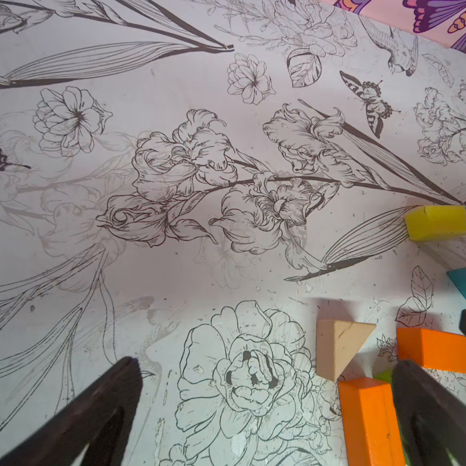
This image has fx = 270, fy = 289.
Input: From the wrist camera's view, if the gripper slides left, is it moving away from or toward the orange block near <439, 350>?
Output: Away from.
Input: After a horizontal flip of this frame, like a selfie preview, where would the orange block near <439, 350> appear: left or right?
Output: Left.
